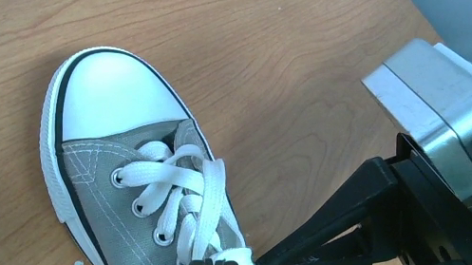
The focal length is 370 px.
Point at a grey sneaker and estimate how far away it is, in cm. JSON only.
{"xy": [134, 177], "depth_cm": 16.4}
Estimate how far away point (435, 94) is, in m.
0.109
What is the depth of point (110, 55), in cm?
19.6
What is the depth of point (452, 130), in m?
0.100
